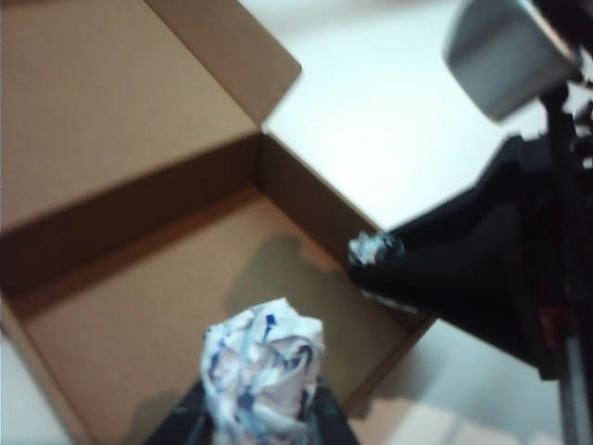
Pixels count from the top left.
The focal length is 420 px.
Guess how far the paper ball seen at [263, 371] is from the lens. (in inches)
3.6 inches

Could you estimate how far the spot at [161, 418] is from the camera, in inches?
9.5 inches

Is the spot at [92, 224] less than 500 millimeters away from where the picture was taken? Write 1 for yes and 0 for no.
1

